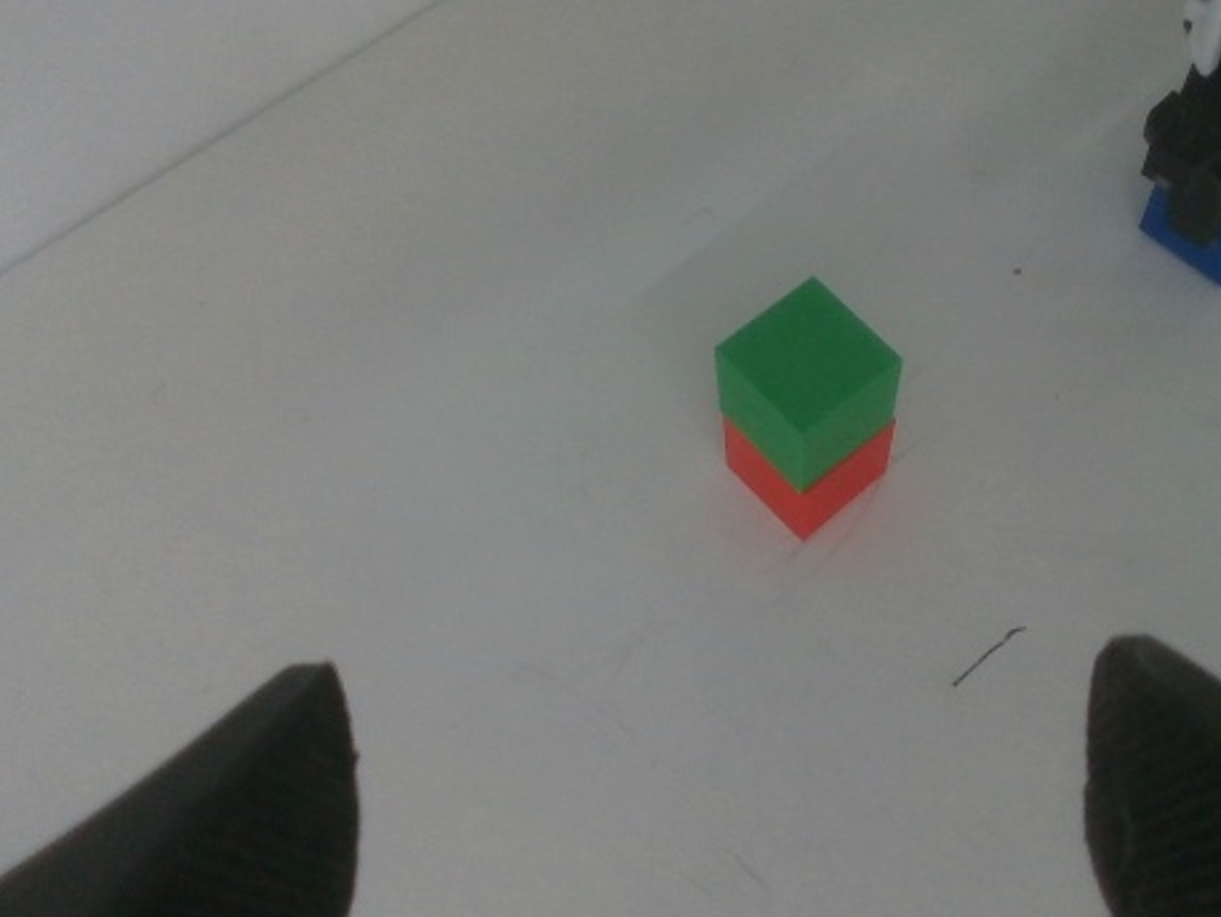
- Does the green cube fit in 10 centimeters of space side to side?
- yes
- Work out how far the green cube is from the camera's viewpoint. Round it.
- Maybe 43 centimeters.
